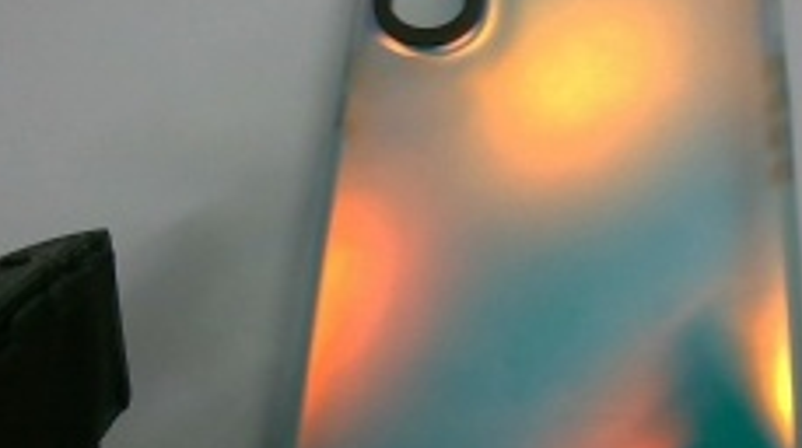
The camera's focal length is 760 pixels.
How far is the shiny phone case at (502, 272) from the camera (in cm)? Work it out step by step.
True span ≈ 7.6 cm
Edges: (302, 272), (796, 272)
Span in pixels = 796 - 302 = 494 px
Distance = focal length × true span / span in pixels = 760 × 7.6 / 494 = 11.7 cm
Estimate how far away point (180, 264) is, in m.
0.130
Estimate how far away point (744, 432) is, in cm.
10.8
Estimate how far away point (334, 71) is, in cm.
14.1
